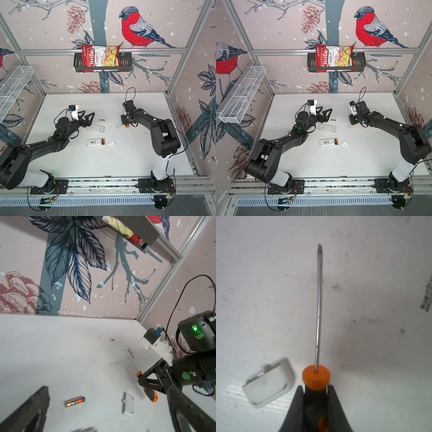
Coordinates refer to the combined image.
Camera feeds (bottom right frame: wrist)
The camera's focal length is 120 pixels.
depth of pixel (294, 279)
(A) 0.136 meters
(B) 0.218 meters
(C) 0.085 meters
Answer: (A) 0.136 meters
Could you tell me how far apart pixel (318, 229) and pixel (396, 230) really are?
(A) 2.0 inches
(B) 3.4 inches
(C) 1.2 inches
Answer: (B) 3.4 inches
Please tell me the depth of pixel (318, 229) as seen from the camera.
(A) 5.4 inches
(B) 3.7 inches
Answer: (A) 5.4 inches
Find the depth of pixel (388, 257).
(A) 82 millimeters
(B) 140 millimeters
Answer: (B) 140 millimeters
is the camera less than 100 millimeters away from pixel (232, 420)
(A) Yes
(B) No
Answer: (B) No
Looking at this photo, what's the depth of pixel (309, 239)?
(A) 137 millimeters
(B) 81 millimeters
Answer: (A) 137 millimeters
